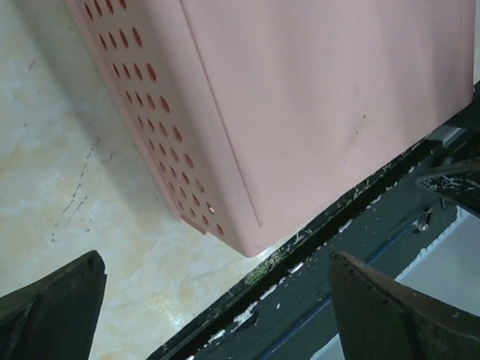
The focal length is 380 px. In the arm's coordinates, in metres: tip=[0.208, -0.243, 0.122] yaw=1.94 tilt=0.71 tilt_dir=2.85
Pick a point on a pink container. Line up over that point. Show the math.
Pink container: at (264, 93)
Where the gripper would land: (135, 192)
Gap right in the image ≈ 0.038 m
Gap up in the image ≈ 0.062 m
Image right, in the arm's axes = (cos(yaw), sin(yaw)) = (cos(1.94), sin(1.94)) = (-0.361, 0.933)
Image up, in the arm's axes = (-sin(yaw), cos(yaw)) = (-0.933, -0.361)
Move = gap right · image right + gap up · image up = 0.038 · (-0.361, 0.933) + 0.062 · (-0.933, -0.361) = (-0.072, 0.013) m
New position = tip + move = (0.208, -0.243) + (-0.072, 0.013) = (0.136, -0.230) m
Distance to move = √((-0.072)² + 0.013²) = 0.073 m
Lined up to begin with (within 0.02 m)? 0.073 ≥ 0.02, so no
